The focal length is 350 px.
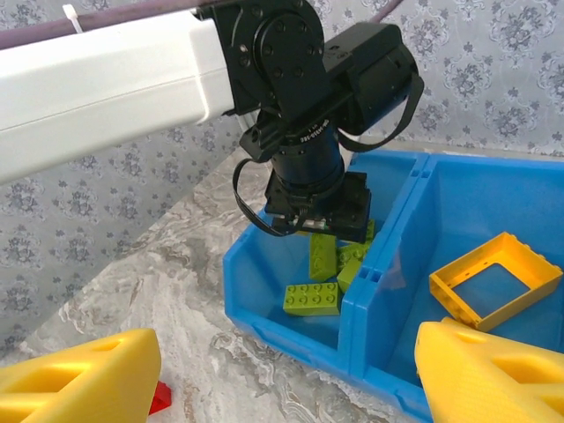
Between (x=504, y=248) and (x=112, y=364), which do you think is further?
(x=504, y=248)

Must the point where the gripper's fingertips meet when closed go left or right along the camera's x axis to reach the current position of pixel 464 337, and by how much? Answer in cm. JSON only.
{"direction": "right", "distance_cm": 4.1}

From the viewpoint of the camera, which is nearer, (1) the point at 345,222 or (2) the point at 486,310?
(1) the point at 345,222

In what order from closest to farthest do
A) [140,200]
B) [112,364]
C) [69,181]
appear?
[112,364], [69,181], [140,200]

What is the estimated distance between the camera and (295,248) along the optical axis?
0.448 meters

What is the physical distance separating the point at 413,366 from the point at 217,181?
19.61 inches

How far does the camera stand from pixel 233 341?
0.414 metres

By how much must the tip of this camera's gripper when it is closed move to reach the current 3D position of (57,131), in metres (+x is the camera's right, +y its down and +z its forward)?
(-0.111, -0.074, 0.072)

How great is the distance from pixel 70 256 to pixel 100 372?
2.135ft

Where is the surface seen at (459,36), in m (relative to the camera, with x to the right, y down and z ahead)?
(0.237, -0.236, 0.458)

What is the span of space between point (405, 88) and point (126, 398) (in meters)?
0.262

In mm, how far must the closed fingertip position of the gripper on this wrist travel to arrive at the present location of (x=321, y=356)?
239

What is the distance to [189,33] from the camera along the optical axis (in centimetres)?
17.1

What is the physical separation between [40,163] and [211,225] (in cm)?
43.3

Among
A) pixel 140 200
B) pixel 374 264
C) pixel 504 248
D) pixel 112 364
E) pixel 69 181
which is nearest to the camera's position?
pixel 112 364

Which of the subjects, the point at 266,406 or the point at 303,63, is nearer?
the point at 303,63

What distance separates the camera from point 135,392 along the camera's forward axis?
0.080m

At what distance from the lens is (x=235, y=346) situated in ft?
1.340

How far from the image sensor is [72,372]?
70 mm

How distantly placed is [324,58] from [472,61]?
341 mm

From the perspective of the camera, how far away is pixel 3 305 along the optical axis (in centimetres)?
55.4

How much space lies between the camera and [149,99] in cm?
17.7

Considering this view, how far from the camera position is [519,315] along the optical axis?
0.328 m

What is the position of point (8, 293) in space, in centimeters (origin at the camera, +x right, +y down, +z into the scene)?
(-44.8, 13.4, 55.5)

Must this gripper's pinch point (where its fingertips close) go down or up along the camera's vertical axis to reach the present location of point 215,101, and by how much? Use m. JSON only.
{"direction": "up", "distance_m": 0.096}

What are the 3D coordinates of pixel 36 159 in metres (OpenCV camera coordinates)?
(-0.121, -0.025, 0.167)

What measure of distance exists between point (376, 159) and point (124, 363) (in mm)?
374
